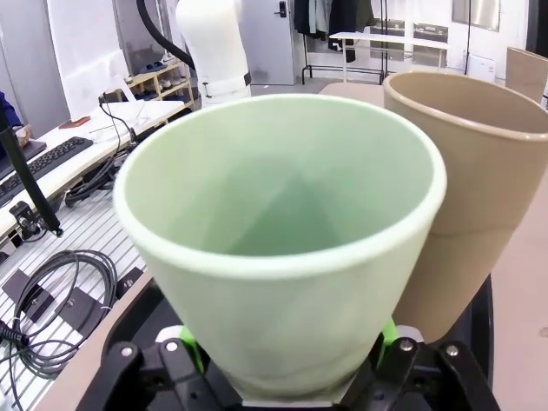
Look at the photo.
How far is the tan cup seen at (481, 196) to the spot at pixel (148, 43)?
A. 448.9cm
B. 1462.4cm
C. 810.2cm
A

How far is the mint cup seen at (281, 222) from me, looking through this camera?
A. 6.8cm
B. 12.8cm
B

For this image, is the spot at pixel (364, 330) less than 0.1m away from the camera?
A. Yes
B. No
A

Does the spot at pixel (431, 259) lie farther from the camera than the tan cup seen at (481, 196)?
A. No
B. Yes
B

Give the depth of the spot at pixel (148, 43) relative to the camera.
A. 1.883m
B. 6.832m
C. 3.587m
C

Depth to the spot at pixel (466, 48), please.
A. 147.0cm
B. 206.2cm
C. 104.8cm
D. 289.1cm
D

